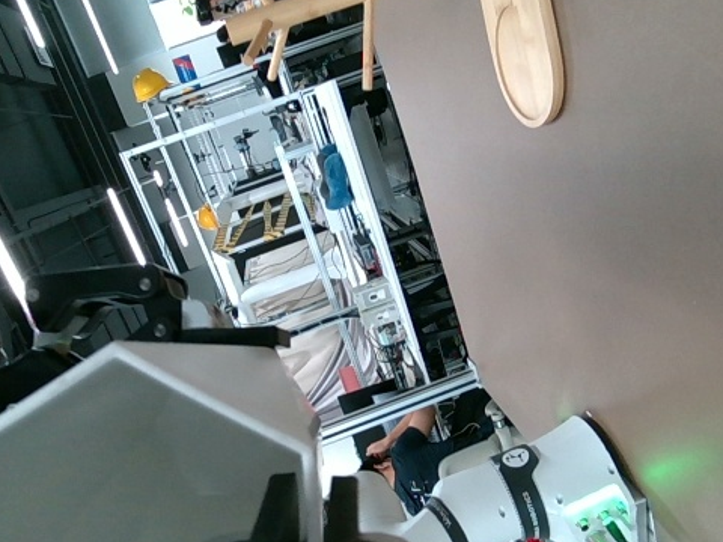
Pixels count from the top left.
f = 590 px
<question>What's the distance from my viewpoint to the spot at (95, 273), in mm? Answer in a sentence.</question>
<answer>The estimated depth of the spot at (95, 273) from the camera is 256 mm.</answer>
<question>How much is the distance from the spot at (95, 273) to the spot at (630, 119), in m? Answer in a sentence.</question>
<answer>The spot at (630, 119) lies at a distance from the spot at (95, 273) of about 0.444 m.</answer>
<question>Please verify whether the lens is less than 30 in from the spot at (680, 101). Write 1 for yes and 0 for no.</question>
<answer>1</answer>
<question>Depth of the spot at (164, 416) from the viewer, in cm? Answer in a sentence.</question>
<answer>The spot at (164, 416) lies at roughly 16.1 cm from the camera.</answer>
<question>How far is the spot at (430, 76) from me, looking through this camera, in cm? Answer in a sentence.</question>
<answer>The z-distance from the camera to the spot at (430, 76) is 102.1 cm.</answer>
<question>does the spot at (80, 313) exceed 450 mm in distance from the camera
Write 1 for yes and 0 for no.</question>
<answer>0</answer>
